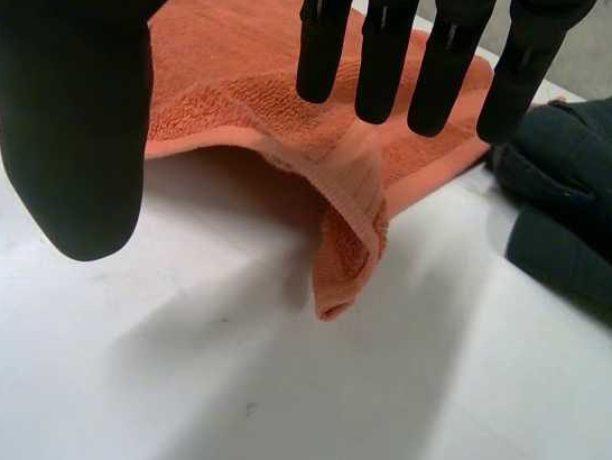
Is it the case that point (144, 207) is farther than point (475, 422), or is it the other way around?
point (144, 207)

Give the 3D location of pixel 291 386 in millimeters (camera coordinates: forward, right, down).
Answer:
(152, -5, 54)

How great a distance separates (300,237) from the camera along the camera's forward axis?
20.7cm

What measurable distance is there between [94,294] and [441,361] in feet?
0.441

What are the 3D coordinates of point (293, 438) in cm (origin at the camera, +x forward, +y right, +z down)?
(14.0, -0.4, 6.6)

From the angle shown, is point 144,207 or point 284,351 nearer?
point 284,351

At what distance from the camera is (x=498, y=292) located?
0.219 m

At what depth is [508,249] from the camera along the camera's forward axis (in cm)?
24.3

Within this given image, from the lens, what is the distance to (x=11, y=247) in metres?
0.161

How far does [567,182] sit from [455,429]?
14.9cm

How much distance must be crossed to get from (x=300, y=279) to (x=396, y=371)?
5.3 cm

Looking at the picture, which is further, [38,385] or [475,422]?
[475,422]

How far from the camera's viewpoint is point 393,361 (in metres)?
0.172

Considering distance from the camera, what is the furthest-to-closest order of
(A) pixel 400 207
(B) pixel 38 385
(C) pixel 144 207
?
(A) pixel 400 207
(C) pixel 144 207
(B) pixel 38 385

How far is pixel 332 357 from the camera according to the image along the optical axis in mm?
165

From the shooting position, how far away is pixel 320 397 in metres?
0.152

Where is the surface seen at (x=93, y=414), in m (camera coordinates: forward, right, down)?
(0.129, -0.062, 0.054)

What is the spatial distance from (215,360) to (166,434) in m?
0.028

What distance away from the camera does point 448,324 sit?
19.4cm

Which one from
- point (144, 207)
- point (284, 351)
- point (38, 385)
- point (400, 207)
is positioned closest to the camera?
point (38, 385)

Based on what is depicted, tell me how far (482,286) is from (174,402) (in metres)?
0.155

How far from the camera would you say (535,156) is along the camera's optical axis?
242 millimetres

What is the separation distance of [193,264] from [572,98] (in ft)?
1.813
